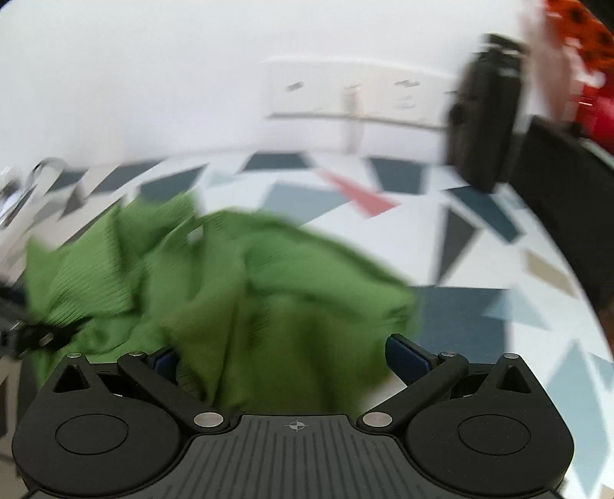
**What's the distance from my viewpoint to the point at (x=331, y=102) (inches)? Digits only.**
15.6

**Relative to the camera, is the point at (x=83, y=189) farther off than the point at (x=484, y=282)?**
Yes

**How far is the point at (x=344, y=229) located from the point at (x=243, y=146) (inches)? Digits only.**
10.7

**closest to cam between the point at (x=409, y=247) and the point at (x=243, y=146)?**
point at (x=409, y=247)

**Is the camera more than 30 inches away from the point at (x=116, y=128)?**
No

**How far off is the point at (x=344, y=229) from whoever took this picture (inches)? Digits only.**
11.6

